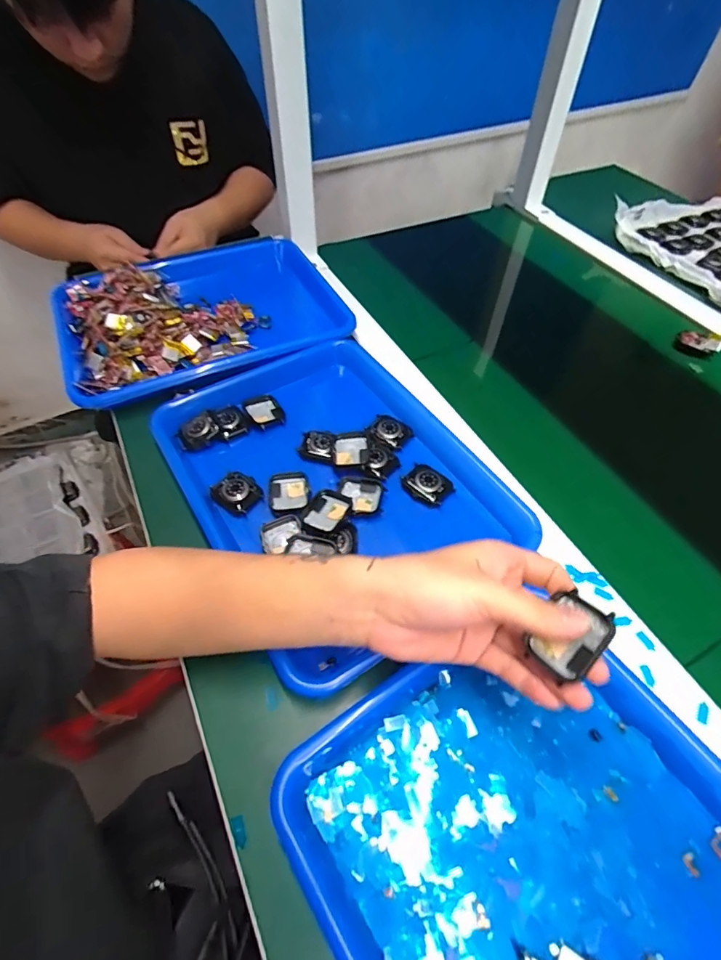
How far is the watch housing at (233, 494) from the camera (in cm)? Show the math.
Edge pixels: (219, 506), (253, 478)
Physical size ~ 4.1 cm
Size in the image = sqrt((253 - 219)**2 + (506 - 478)**2) = 44 px
Focal length ~ 460 px
Distance from the camera = focal length * physical size / size in the image = 460 * 4.1 / 44 = 42.9 cm
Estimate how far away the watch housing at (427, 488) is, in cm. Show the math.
Edge pixels: (408, 472), (445, 499)
Physical size ~ 4.4 cm
Size in the image = sqrt((445 - 408)**2 + (499 - 472)**2) = 46 px
Distance from the camera = focal length * physical size / size in the image = 460 * 4.4 / 46 = 44.0 cm
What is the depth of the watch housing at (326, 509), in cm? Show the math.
Edge pixels: (338, 492), (311, 531)
Physical size ~ 4.2 cm
Size in the image = sqrt((338 - 311)**2 + (531 - 492)**2) = 47 px
Distance from the camera = focal length * physical size / size in the image = 460 * 4.2 / 47 = 41.1 cm
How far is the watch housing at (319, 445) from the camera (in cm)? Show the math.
Edge pixels: (298, 448), (334, 448)
Physical size ~ 3.6 cm
Size in the image = 334 - 298 = 36 px
Distance from the camera = focal length * physical size / size in the image = 460 * 3.6 / 36 = 46.0 cm
